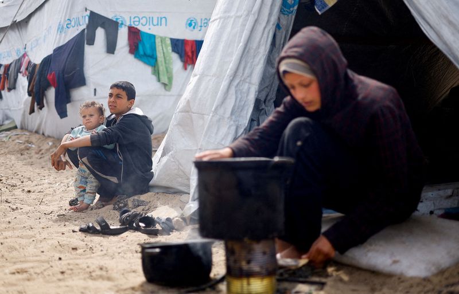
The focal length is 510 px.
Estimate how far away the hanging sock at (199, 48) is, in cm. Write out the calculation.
Edge pixels: (195, 40), (196, 59)
Real size ~ 27.5 cm
Size in the image = sqrt((196 - 195)**2 + (59 - 40)**2) = 19 px
Depth = focal length * real size / size in the image = 510 * 27.5 / 19 = 738.2 cm
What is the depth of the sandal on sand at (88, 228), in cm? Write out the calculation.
Edge pixels: (79, 228), (100, 231)
Real size ~ 13.7 cm
Size in the image = sqrt((100 - 79)**2 + (231 - 228)**2) = 21 px
Depth = focal length * real size / size in the image = 510 * 13.7 / 21 = 332.7 cm
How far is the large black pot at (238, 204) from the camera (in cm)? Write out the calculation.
Edge pixels: (194, 163), (293, 163)
Real size ~ 32.8 cm
Size in the image = 293 - 194 = 99 px
Depth = focal length * real size / size in the image = 510 * 32.8 / 99 = 169.0 cm
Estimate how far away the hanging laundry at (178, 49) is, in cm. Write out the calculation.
Edge pixels: (181, 39), (181, 61)
Real size ~ 33.3 cm
Size in the image = 61 - 39 = 22 px
Depth = focal length * real size / size in the image = 510 * 33.3 / 22 = 772.0 cm
